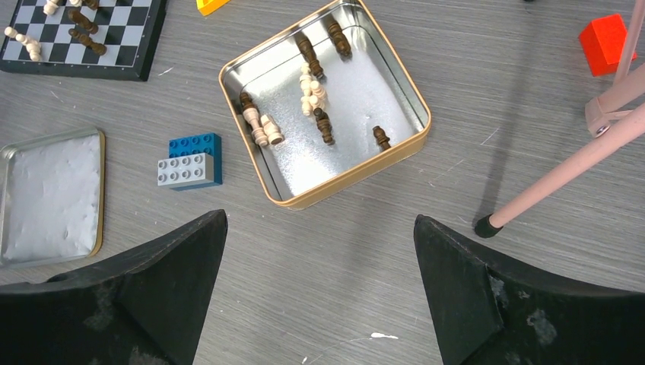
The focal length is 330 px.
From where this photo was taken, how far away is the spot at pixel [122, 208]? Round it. I'd estimate 17in.
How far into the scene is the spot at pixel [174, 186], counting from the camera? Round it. The depth is 16in.
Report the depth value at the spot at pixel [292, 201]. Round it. Its depth is about 13in.
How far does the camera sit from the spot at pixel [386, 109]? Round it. Its depth is about 15in.
